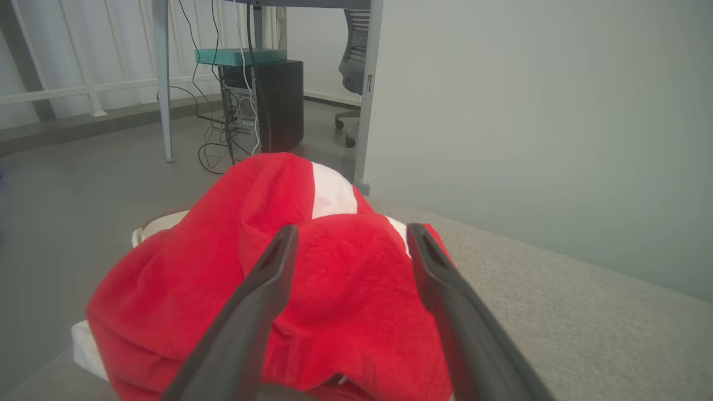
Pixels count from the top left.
In three-dimensional space, how far apart are point <622, 213> and point <140, 165>?
Roughly 1.75 m.
In three-dimensional space, how far apart are point <66, 171> and point <449, 137>?
Roughly 1.68 m.
In three-dimensional space, how far apart are point <137, 47> and point <97, 65>?
Roughly 0.27 m.
What's the depth of point <66, 171> in this frame?
About 1.22 m.
What's the distance to point <137, 47> from the camera position?
Somewhere near 1.66 m.
Measured from the camera, is point <140, 165> farther than point <97, 65>? Write 1 for yes and 0 for no.
0
Could you figure out which of point <449, 137> and point <264, 57> is farther away?
Point <264, 57> is further away.
